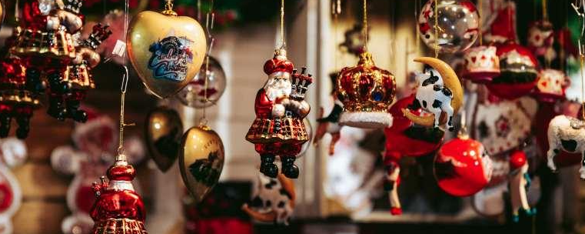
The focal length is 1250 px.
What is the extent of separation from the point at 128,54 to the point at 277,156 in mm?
461

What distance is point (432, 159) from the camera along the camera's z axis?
4395 millimetres

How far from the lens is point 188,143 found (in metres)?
3.42

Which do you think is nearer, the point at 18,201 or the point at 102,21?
the point at 102,21

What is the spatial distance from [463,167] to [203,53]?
0.95 m

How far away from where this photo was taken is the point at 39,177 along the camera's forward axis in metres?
5.08

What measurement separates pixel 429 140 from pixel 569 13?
159 centimetres

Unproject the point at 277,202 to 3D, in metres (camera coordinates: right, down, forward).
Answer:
(-0.05, 0.27, 3.97)

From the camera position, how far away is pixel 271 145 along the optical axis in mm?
2975

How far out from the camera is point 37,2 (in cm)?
286

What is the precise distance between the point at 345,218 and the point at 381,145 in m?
0.99

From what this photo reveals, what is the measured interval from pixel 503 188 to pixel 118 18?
1440 millimetres

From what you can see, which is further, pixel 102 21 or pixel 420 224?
pixel 420 224

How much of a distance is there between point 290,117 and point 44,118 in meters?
2.37

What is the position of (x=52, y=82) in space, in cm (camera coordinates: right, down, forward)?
(-57, -8, 296)

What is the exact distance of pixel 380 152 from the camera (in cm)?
408

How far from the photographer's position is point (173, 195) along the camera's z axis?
5082 mm

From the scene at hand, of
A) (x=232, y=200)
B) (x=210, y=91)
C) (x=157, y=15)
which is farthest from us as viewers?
(x=232, y=200)

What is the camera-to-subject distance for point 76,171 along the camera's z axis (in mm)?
5072

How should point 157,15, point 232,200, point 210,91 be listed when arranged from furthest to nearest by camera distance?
point 232,200 > point 210,91 > point 157,15

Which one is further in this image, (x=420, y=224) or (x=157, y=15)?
(x=420, y=224)

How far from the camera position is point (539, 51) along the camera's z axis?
12.9 ft

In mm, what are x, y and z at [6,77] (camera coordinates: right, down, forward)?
(-722, -100, 3138)
